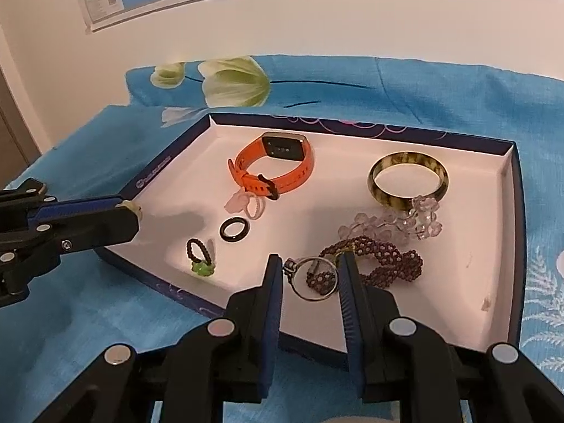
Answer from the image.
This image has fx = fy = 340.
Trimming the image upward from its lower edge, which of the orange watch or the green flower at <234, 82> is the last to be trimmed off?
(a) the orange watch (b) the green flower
(b)
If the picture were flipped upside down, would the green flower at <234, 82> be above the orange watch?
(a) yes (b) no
(b)
